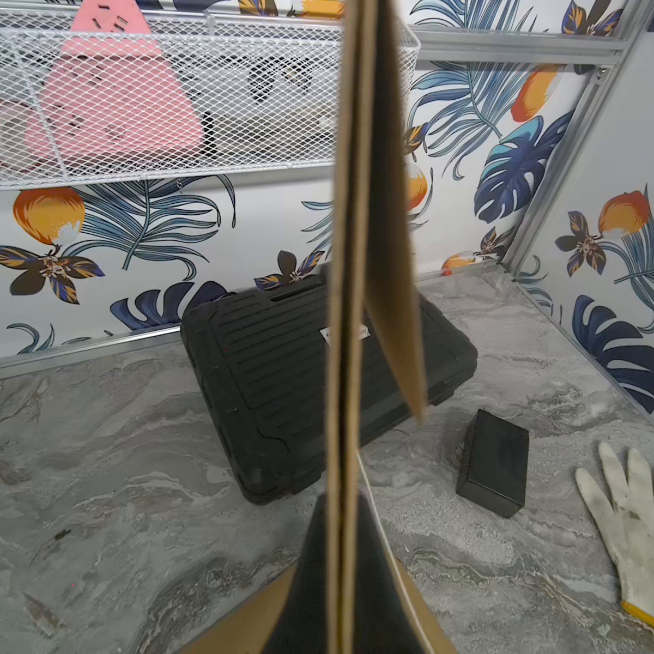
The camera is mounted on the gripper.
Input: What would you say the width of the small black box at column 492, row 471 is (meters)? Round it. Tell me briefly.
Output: 0.08 m wide.
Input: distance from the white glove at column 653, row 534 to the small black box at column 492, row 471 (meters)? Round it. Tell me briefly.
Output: roughly 0.22 m
